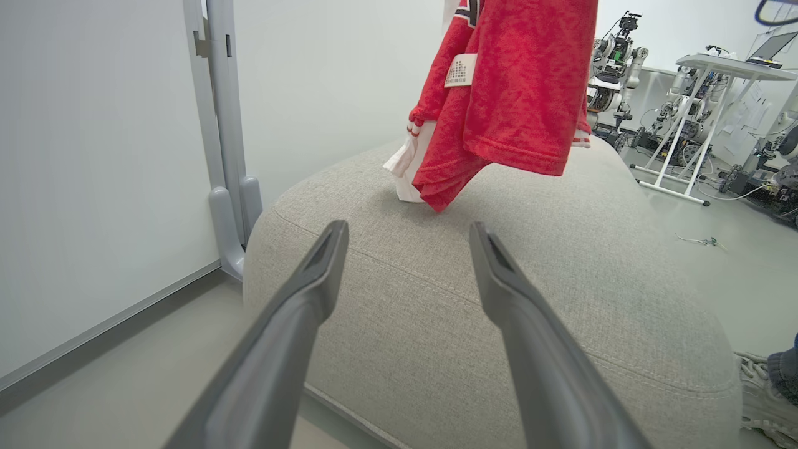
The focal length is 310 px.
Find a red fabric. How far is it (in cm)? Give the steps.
Position in the image: (508, 117)
Edge pixels: (416, 106), (585, 106)
Apparent size = 585 - 416 = 169 px
True size ≈ 14.5 cm
Depth = focal length × true size / apparent size = 310 × 14.5 / 169 = 26.6 cm
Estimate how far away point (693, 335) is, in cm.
25.6
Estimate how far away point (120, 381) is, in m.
0.461
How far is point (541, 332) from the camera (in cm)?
6.7
